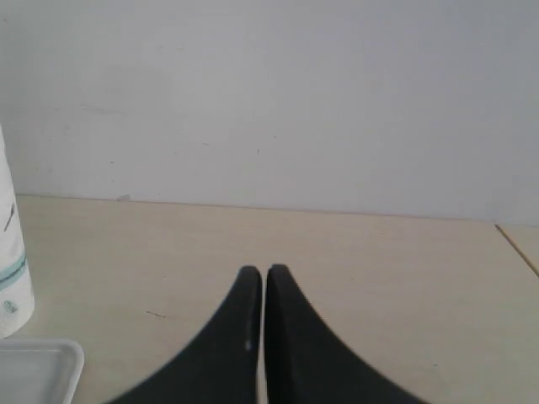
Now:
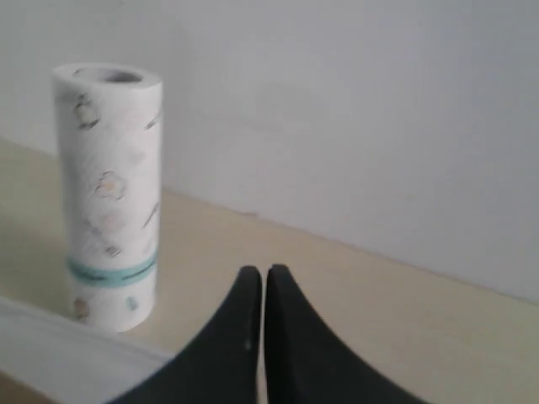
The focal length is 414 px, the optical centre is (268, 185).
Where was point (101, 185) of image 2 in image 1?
out of view
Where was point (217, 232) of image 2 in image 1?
[90, 224]
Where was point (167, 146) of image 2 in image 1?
[15, 149]
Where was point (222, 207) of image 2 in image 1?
[91, 199]
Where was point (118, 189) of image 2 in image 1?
out of view
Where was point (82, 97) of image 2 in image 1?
out of view
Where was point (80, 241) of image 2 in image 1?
out of view
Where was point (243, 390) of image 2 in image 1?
on the gripper
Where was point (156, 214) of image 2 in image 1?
[15, 215]
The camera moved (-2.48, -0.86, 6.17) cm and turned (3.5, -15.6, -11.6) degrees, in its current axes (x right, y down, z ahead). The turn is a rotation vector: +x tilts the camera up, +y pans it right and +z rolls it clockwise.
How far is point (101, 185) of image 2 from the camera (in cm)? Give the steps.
In image 1: out of view, so can't triangulate
Estimated depth ≈ 31.4 cm
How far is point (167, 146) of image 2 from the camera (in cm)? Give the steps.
In image 1: (15, 149)
Lens distortion: small
Corrected for the turn = (15, 149) rotated by (-3.5, 15.6, 11.6) degrees = (159, 143)
Disparity in x = 159 − 167 = -8 px, too small to triangulate
Estimated depth ≈ 66.3 cm
